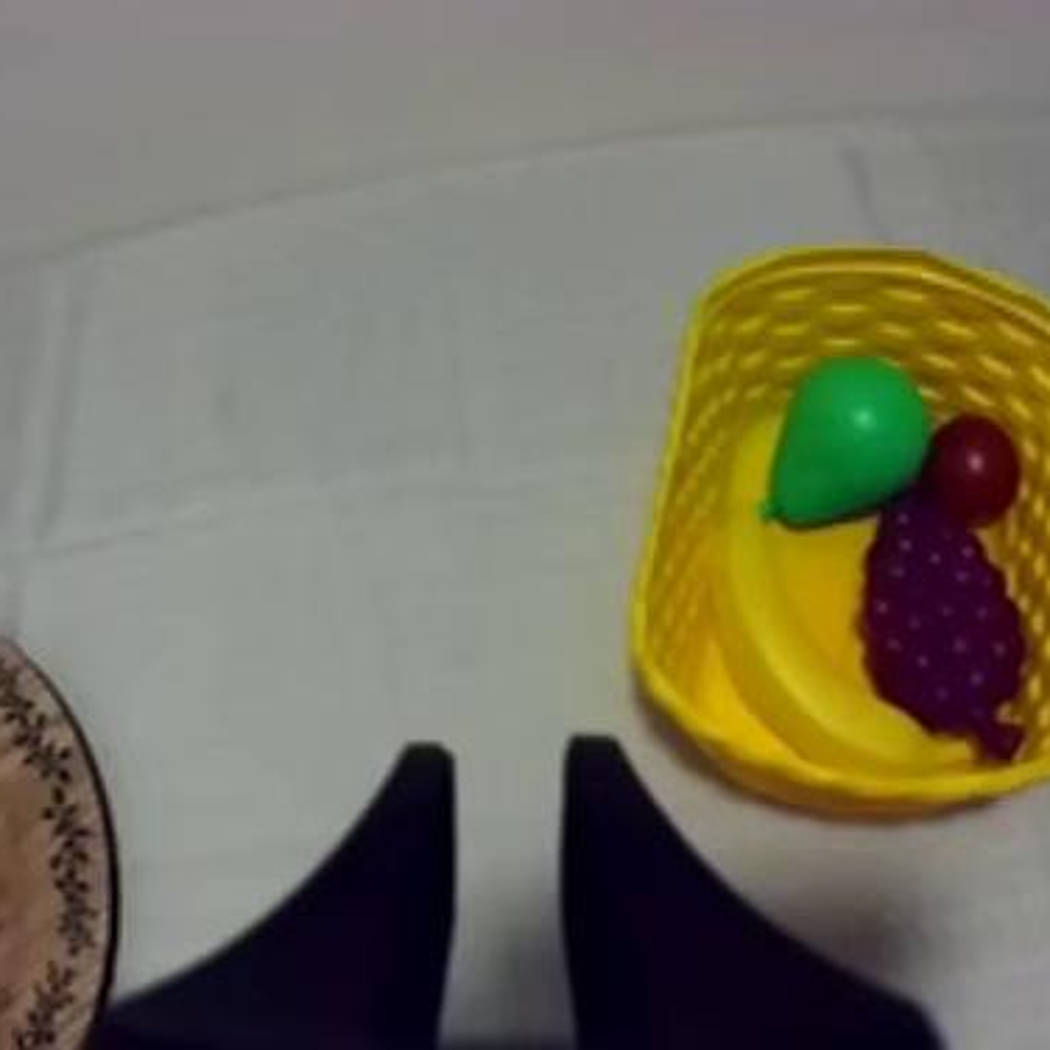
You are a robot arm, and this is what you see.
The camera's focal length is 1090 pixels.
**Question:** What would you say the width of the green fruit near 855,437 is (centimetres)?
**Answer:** About 6.2 cm.

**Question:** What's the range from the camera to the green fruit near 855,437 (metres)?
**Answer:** About 0.441 m.

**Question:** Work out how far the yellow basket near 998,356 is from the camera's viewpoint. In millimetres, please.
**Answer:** About 440 mm.

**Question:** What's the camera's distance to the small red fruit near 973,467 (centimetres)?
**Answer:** About 43.9 cm.

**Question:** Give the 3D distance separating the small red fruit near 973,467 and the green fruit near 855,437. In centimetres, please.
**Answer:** About 5.4 cm.

